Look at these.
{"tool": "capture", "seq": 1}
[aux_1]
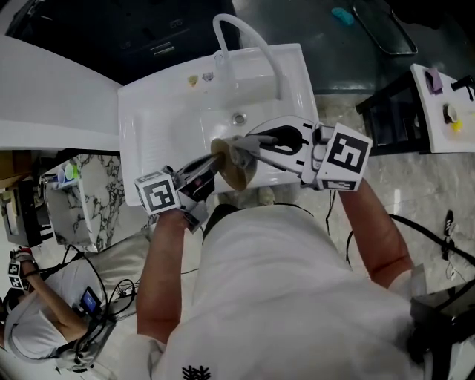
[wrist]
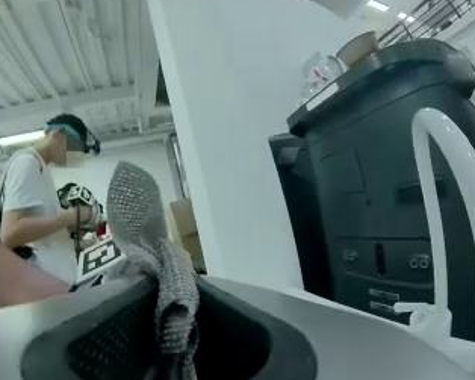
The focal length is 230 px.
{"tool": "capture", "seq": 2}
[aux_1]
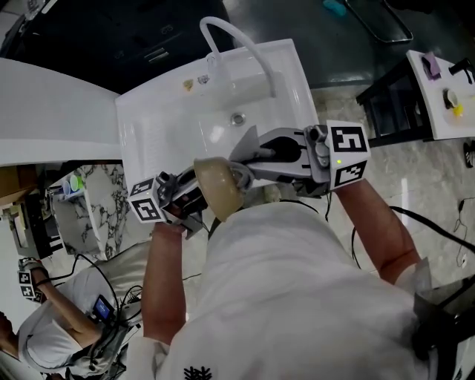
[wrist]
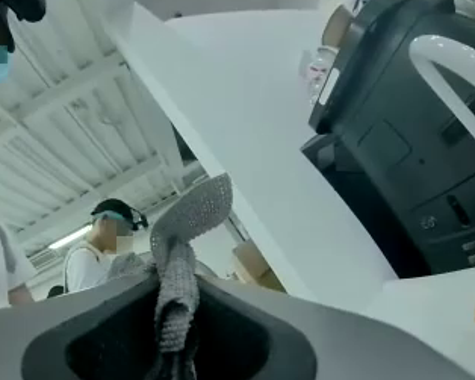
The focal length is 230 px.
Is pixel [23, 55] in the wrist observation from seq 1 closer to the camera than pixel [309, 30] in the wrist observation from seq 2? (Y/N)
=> Y.
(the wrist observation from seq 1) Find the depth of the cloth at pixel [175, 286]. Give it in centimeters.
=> 9.1 cm.
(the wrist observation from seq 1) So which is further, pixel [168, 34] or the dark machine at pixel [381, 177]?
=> Pixel [168, 34].
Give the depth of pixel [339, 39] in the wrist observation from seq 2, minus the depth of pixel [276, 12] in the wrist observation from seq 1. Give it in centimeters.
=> -163.9 cm.
